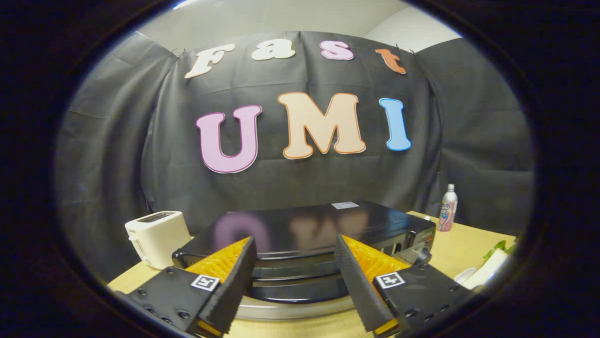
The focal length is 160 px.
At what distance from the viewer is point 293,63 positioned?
0.679 metres

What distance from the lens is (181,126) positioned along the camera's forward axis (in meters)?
0.609

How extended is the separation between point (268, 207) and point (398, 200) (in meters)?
0.609

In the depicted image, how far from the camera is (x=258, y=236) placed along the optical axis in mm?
194

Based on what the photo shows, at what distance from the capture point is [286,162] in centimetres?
64.5

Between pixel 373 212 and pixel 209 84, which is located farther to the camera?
pixel 209 84

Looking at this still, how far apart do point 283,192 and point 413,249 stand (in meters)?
0.537

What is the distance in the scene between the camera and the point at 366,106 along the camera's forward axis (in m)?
0.695

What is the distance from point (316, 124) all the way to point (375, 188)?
41.3cm

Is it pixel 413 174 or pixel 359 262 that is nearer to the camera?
pixel 359 262

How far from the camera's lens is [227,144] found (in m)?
0.629

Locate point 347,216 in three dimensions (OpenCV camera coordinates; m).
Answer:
(0.080, 0.089, 0.254)

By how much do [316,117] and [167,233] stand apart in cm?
72.2

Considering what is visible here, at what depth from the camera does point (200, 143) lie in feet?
2.026

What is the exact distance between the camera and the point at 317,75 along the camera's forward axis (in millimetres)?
684

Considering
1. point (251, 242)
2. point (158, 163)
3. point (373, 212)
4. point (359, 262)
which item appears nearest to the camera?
point (359, 262)

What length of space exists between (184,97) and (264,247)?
2.963 feet

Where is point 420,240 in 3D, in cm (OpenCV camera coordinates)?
(15.7, 10.2, 14.9)

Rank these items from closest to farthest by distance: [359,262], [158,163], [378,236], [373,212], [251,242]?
[359,262]
[251,242]
[378,236]
[373,212]
[158,163]

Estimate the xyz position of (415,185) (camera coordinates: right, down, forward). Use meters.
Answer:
(0.603, 0.089, 0.696)

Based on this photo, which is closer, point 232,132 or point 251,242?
point 251,242

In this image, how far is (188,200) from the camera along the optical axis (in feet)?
1.963

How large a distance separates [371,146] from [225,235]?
2.254 feet
